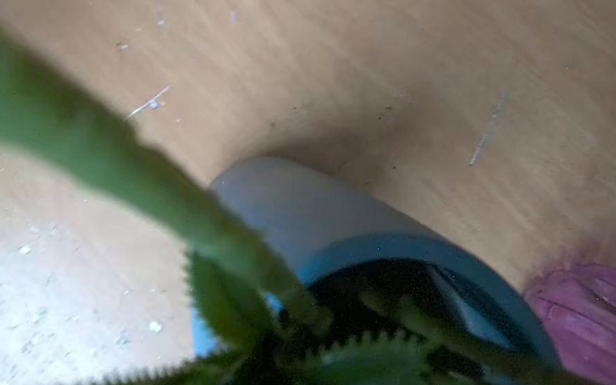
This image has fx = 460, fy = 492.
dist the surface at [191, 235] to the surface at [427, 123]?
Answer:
About 28.1 cm.
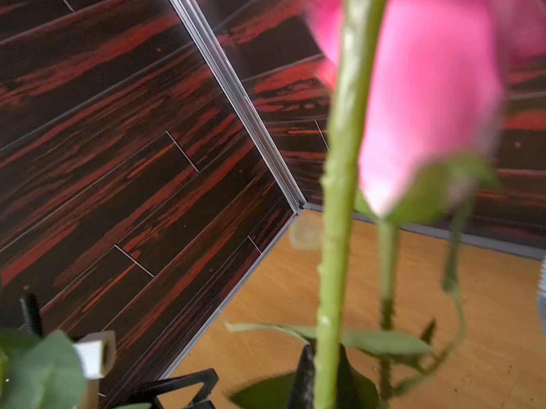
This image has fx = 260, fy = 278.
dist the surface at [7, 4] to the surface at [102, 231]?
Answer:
About 37.2 cm.
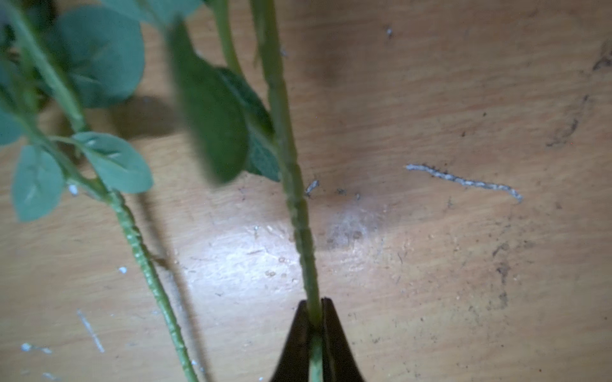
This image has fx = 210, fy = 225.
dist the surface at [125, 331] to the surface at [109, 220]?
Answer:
About 6.9 cm.
